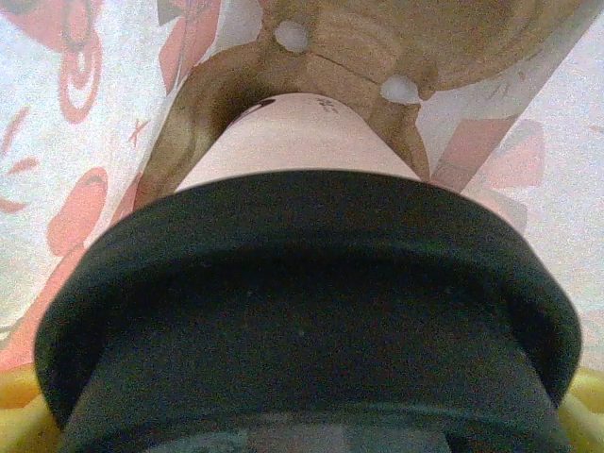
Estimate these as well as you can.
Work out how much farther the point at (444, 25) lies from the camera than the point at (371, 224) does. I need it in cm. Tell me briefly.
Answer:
Roughly 8.7 centimeters farther from the camera.
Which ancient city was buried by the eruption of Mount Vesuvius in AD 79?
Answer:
Pompeii was buried by the eruption of Mount Vesuvius in AD 79.
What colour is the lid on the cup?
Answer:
Black
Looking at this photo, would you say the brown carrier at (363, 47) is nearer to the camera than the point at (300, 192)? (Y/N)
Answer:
N
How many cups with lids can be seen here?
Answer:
Just one
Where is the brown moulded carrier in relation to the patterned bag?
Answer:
The brown carrier is inside the patterned bag.
